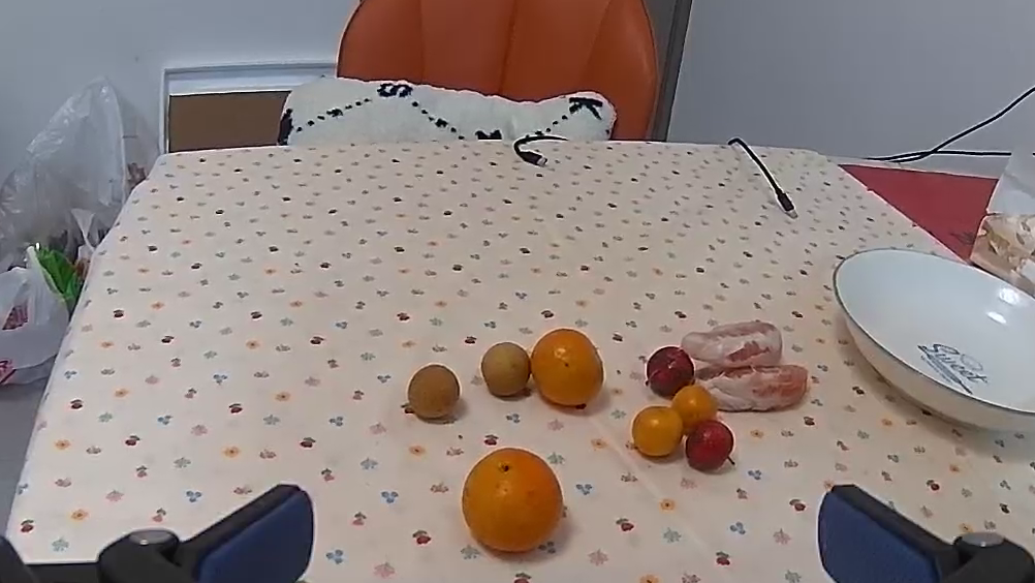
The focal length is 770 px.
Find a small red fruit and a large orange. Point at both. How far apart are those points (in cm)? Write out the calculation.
Small red fruit: at (667, 367), depth ≈ 41.3 cm
Large orange: at (512, 493), depth ≈ 30.1 cm
Difference in the image plane ≈ 8.6 cm
Depth difference = 41.3 − 30.1 = 11.2 cm
Distance = √(difference in the image plane² + depth difference²) = √(8.6² + 11.2²) = 14.1 cm
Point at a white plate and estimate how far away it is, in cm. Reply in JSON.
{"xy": [966, 343], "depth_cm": 51.0}
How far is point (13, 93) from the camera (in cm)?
149.0
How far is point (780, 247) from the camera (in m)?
0.621
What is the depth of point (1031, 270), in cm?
57.8
